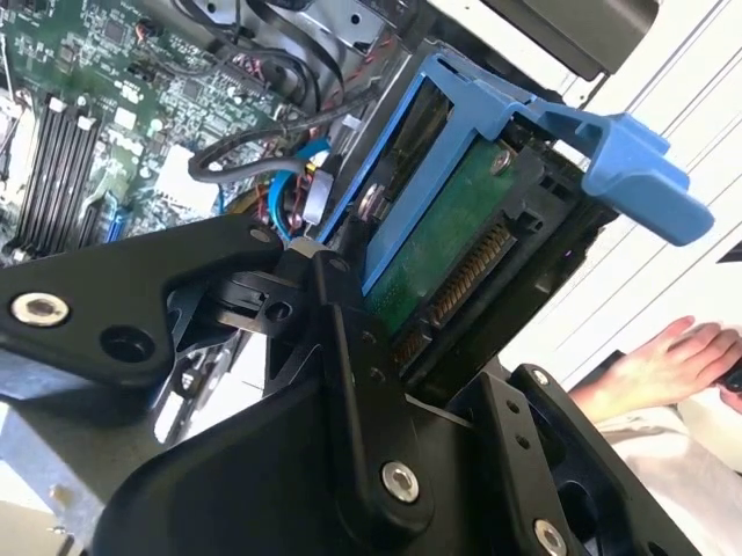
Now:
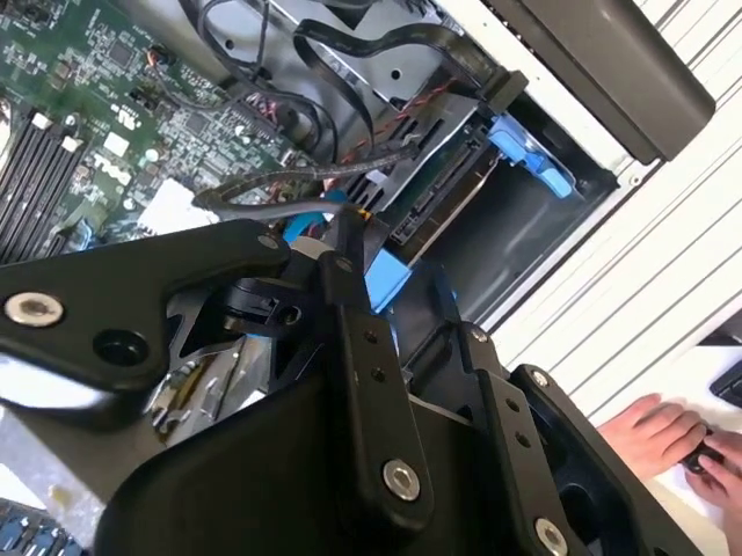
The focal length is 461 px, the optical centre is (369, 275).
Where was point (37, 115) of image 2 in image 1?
[53, 99]
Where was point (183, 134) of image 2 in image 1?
[182, 102]
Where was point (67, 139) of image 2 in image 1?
[82, 119]
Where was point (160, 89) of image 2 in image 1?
[154, 61]
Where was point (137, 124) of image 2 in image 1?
[140, 97]
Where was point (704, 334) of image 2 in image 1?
[723, 250]
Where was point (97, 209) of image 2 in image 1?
[119, 180]
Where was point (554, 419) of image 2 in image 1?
on the gripper
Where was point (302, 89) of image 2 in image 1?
[284, 43]
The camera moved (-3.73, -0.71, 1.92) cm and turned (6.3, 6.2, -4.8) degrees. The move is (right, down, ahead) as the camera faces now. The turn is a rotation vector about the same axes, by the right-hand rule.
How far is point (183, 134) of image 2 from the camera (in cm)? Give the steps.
Same point in image 1: (182, 102)
Lens distortion: small
With the camera's turn undone = (182, 102) rotated by (-6.3, -6.2, 4.8) degrees = (143, 134)
Shift in x = 143 - 183 = -40 px
Pixels from centre = 143 - 369 = -226 px
Depth = (focal length * move right - pixels from centre * move ahead) / shift = (461 * (-3.73) - (-226) * 1.92) / (-40) = (-1719.53 - (-433.92)) / (-40) = -1285.61 / (-40) = 32.1 cm
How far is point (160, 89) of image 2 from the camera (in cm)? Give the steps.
Same point in image 1: (154, 61)
Lens distortion: small
With the camera's turn undone = (154, 61) rotated by (-6.3, -6.2, 4.8) degrees = (119, 91)
Shift in x = 119 - 160 = -41 px
Pixels from centre = 119 - 369 = -250 px
Depth = (focal length * move right - pixels from centre * move ahead) / shift = (461 * (-3.73) - (-250) * 1.92) / (-41) = (-1719.53 - (-480)) / (-41) = -1239.53 / (-41) = 30.2 cm
